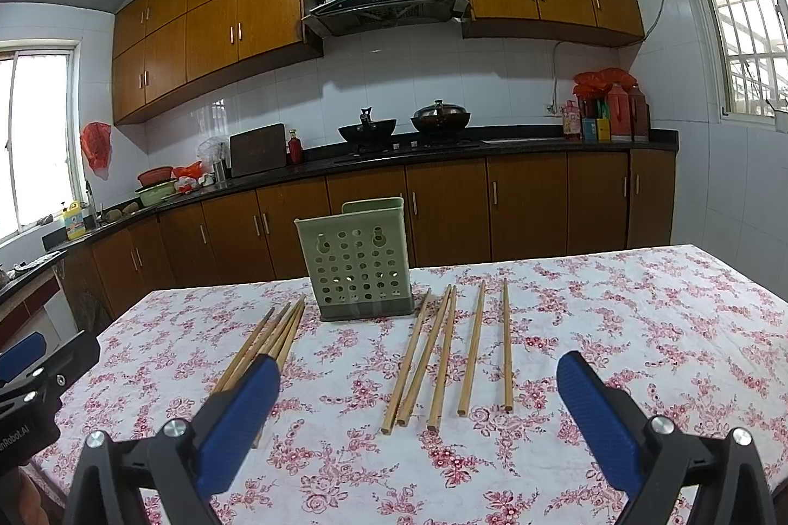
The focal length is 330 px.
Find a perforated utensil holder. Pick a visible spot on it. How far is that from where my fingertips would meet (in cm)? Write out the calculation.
Where the fingertips would meet: at (422, 356), depth ≈ 12.9 cm
Perforated utensil holder: at (356, 259), depth ≈ 40.5 cm
Forward = object depth - fingertip depth = 40.5 - 12.9 = 27.6 cm
Right of the fingertips ≈ -7.9 cm
Down from the fingertips ≈ -4.3 cm
Straight-line distance = sqrt(forward^2 + right^2 + down^2) = sqrt(27.6^2 + (-7.9)^2 + (-4.3)^2) = 29.0 cm
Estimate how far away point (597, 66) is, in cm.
174.3
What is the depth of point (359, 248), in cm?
39.9
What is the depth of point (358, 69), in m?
1.80
